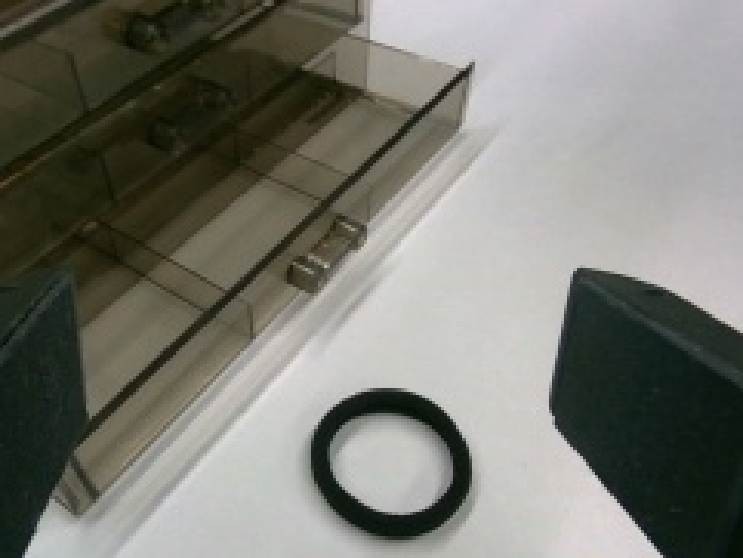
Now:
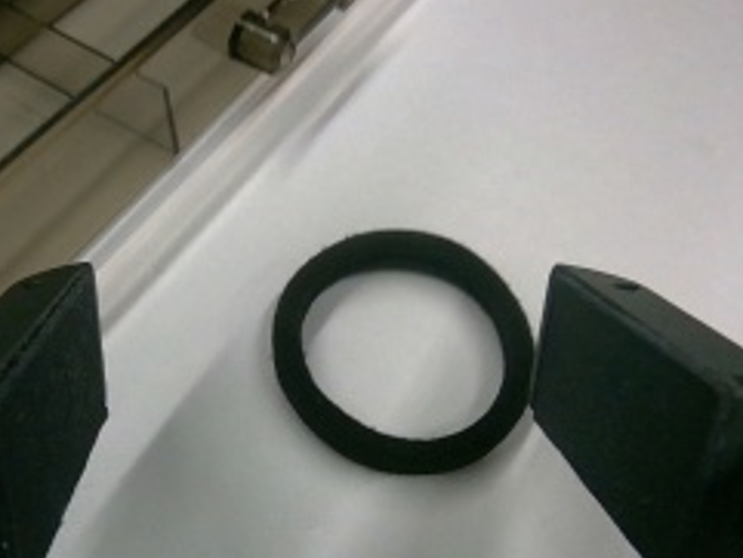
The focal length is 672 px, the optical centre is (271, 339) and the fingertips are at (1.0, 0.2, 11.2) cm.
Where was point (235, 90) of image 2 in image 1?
[286, 301]
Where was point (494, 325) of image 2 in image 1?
[449, 448]
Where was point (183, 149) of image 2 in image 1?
[255, 335]
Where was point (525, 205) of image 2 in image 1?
[472, 372]
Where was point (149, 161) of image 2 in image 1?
[235, 343]
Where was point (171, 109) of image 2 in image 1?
[250, 313]
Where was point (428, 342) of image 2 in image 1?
[408, 459]
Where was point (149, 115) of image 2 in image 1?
[236, 314]
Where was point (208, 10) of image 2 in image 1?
[277, 258]
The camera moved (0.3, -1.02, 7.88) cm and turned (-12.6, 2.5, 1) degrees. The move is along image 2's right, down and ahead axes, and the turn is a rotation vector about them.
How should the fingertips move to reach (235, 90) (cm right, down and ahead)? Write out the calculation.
Same point in image 1: (286, 301)
Lens distortion: small
Without the rotation = (286, 301) rotated by (12.6, -2.5, -1) degrees = (255, 148)
Parallax in y = 148 − 90 = 58 px
Pixels from centre = 148 − 339 = -191 px
Depth = (focal length × move down − pixels from centre × move ahead) ÷ parallax = (672 × (-1.02) − (-191) × 7.88) ÷ 58 = (-685.44 − (-1505.08)) ÷ 58 = 819.64 ÷ 58 = 14.1 cm
Right of the camera = (x − centre x) × depth ÷ focal length = (235 − 271) × 14.1 ÷ 672 = -0.8 cm
Down from the camera = (y − centre y) × depth ÷ focal length = (90 − 339) × 14.1 ÷ 672 = -5.2 cm
Offset = (right, down, depth) − fingertips = (-0.8, -5.2, 14.1) − (1.0, 0.2, 11.2) = (-1.8, -5.4, 2.9) cm
Between the fingers? no
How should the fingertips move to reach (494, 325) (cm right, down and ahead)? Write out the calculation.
Same point in image 1: (449, 448)
Lens distortion: small
Without the rotation = (449, 448) rotated by (12.6, -2.5, -1) degrees = (417, 296)
Parallax in x = 417 − 494 = -77 px
Pixels from centre = 417 − 271 = 146 px
Depth = (focal length × move right − pixels from centre × move ahead) ÷ parallax = (672 × 0.3 − 146 × 7.88) ÷ (-77) = (201.6 − 1150.48) ÷ (-77) = -948.88 ÷ (-77) = 12.3 cm
Right of the camera = (x − centre x) × depth ÷ focal length = (494 − 271) × 12.3 ÷ 672 = 4.1 cm
Down from the camera = (y − centre y) × depth ÷ focal length = (325 − 339) × 12.3 ÷ 672 = -0.3 cm
Offset = (right, down, depth) − fingertips = (4.1, -0.3, 12.3) − (1.0, 0.2, 11.2) = (3.1, -0.5, 1.1) cm
Between the fingers? maybe
